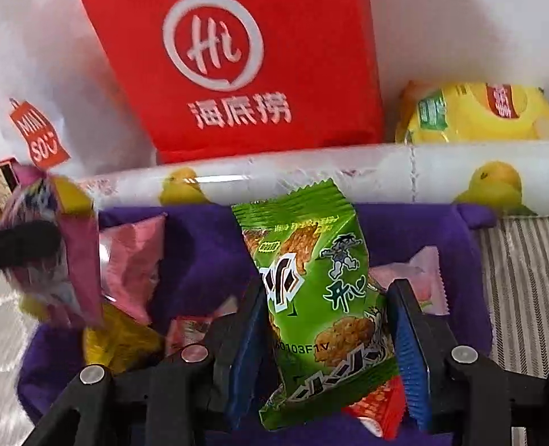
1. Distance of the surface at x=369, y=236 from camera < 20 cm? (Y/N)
N.
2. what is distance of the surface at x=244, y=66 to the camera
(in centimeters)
Approx. 24.8 cm.
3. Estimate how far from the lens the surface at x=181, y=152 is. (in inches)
Approx. 13.5 in.
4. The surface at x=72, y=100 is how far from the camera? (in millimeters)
Approx. 302 mm.
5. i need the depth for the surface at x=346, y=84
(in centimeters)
Approx. 24.1 cm.
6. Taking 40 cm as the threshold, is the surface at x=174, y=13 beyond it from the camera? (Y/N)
N.
